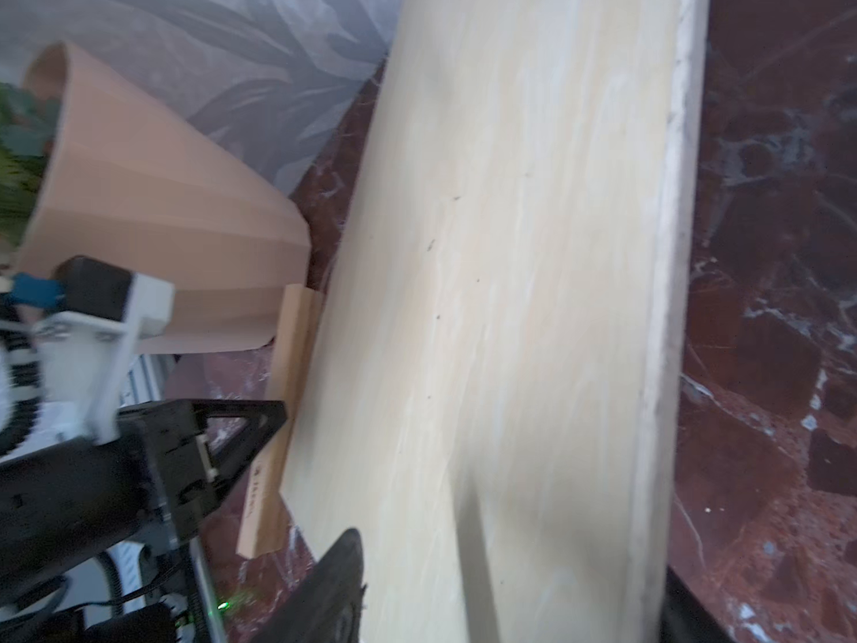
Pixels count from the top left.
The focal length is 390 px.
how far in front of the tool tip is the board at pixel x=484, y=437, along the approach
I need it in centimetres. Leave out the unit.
2.4
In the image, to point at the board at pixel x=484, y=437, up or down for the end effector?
up
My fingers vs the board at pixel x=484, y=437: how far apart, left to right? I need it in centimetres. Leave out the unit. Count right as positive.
-0.1
